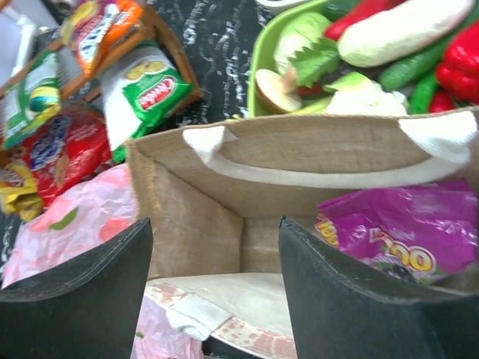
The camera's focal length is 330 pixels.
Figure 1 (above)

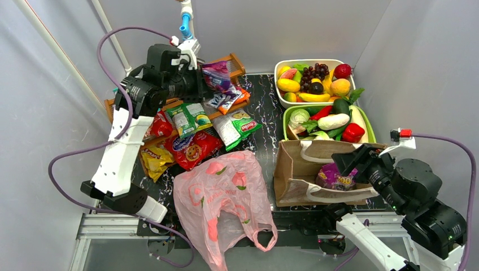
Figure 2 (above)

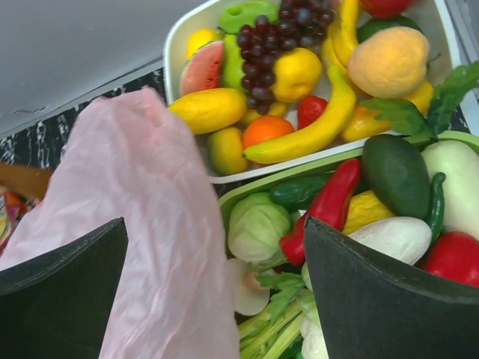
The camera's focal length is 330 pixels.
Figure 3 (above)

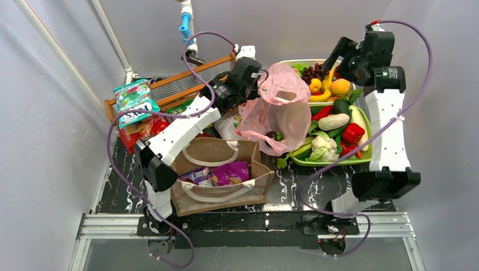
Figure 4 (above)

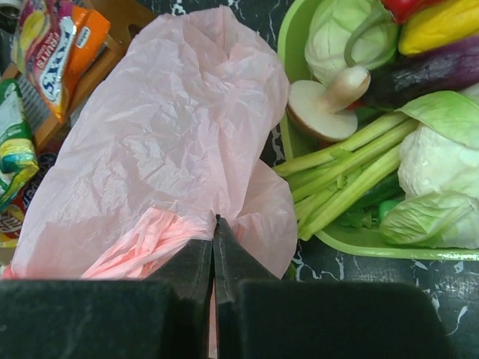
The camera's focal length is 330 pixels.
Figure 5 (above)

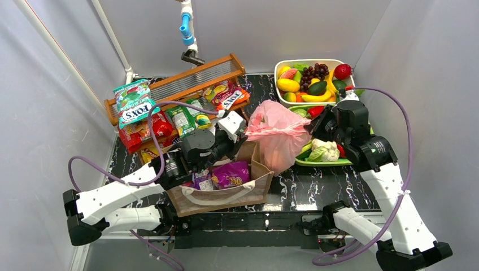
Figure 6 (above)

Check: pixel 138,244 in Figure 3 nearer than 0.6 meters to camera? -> yes
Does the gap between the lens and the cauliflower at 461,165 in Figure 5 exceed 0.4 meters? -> no
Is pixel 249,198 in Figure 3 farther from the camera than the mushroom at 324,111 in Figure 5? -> yes
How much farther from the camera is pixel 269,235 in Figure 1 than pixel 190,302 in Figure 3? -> 0.193 meters
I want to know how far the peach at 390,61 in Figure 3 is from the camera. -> 0.351 meters
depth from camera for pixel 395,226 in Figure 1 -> 0.299 meters
